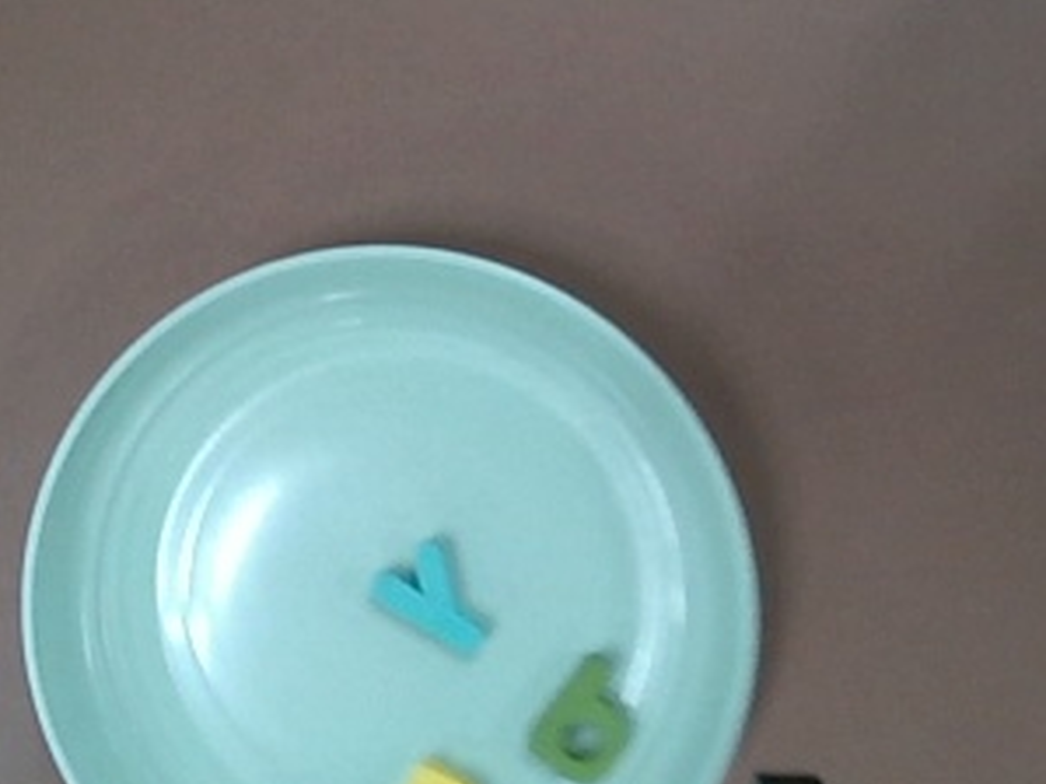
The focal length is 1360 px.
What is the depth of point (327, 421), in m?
0.379
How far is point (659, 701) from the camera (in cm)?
37.1
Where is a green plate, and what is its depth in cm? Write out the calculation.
Position in the image: (355, 407)
Edge pixels: (26, 616), (757, 616)
Span in pixels = 757 - 26 = 731 px
Real span ~ 19.7 cm
Depth = focal length * real span / span in pixels = 1360 * 19.7 / 731 = 36.7 cm
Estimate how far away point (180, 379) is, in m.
0.373
